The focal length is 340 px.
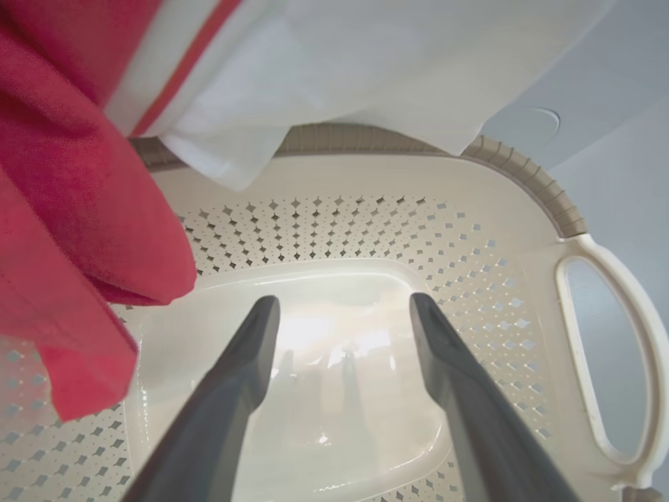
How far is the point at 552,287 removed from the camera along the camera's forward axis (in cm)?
14.8

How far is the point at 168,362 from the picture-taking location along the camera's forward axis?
23.9cm

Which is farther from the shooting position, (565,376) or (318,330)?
(318,330)

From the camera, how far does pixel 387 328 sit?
26.5cm

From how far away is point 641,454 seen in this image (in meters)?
0.11

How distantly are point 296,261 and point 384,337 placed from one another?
9.1 cm

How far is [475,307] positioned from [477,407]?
0.15m

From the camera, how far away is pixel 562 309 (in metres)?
0.14

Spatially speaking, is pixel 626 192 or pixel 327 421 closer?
pixel 327 421

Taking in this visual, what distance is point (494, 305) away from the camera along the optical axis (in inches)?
7.25

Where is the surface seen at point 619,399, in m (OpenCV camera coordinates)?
(0.254, 0.131, 0.280)

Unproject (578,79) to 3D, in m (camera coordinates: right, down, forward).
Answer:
(0.138, -0.097, 0.189)

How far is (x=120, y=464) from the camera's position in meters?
0.21

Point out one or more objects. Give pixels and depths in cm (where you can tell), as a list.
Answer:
- basket (564, 210): 13.9 cm
- clothes (0, 173)

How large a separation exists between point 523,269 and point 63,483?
26.2 centimetres

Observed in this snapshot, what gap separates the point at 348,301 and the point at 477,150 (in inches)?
6.09

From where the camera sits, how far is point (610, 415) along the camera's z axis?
27.6 cm

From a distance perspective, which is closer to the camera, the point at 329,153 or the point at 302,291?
the point at 329,153
